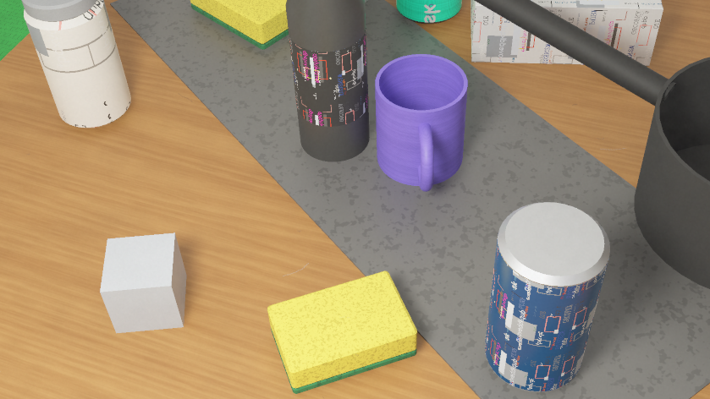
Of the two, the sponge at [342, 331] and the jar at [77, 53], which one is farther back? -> the jar
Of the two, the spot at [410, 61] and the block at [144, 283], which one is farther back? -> the spot at [410, 61]
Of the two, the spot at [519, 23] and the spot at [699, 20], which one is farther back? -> the spot at [699, 20]
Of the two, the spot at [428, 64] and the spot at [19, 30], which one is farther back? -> the spot at [19, 30]
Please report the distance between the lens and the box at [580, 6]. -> 79.5 centimetres
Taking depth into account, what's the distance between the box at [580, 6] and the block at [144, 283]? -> 44.9 centimetres
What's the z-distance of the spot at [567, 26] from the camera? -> 69.5 centimetres
